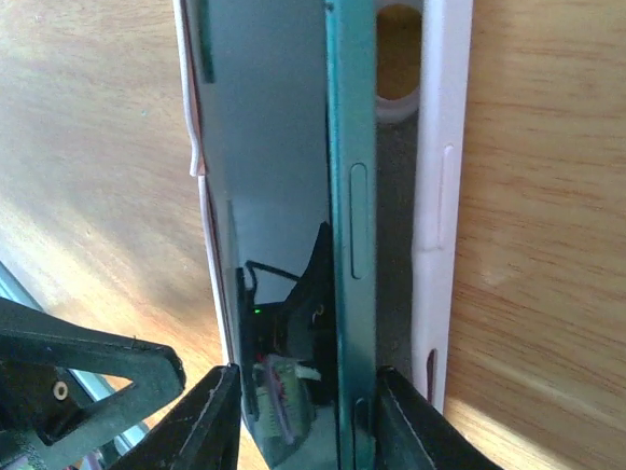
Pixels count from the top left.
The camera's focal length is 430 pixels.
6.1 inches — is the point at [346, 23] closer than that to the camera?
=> yes
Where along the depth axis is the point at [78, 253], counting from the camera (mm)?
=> 262 millimetres
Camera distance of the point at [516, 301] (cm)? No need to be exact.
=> 8 centimetres
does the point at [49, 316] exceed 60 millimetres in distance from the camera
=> yes
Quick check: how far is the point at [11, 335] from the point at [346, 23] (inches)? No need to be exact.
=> 5 inches
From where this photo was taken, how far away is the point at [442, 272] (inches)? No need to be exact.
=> 3 inches
